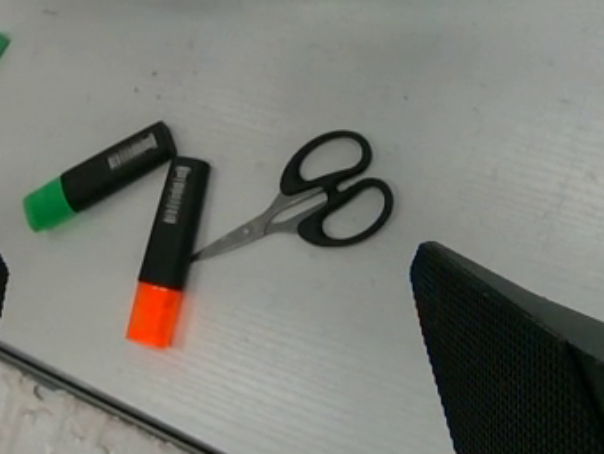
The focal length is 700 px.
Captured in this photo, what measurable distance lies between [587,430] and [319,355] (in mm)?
265

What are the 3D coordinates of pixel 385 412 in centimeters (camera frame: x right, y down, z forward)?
(3.7, 8.5, 33.8)

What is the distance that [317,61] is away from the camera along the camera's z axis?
14.79 inches

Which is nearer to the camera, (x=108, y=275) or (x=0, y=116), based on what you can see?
(x=108, y=275)

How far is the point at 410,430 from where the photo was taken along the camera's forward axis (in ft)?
1.091

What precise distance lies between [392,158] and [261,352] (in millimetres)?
118

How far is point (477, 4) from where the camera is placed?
350 millimetres

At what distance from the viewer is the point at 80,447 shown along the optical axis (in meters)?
0.385

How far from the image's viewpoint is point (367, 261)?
35.0cm

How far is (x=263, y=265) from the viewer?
0.369 m

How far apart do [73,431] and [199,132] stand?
0.183 meters

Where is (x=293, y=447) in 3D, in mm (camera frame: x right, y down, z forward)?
(-5, 106, 350)

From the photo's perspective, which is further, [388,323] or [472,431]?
[388,323]

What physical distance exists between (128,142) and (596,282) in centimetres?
25.0

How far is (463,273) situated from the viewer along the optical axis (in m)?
0.132

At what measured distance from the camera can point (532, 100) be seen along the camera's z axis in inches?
13.18

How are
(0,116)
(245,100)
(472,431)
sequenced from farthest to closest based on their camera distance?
1. (0,116)
2. (245,100)
3. (472,431)
